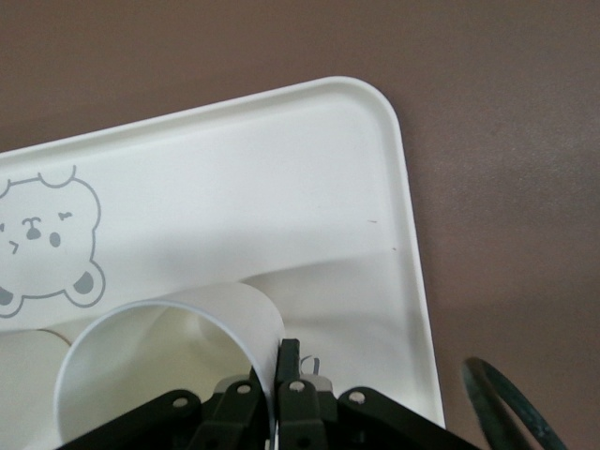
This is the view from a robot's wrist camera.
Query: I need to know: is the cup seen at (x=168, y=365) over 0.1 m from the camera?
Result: Yes.
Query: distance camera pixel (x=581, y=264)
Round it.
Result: 18 cm.
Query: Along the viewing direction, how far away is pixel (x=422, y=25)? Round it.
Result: 19 cm.
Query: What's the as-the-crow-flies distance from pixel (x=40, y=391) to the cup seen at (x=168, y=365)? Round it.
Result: 12 cm.
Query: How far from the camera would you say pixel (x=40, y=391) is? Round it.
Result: 23 cm.
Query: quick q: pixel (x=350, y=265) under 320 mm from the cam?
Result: Yes.
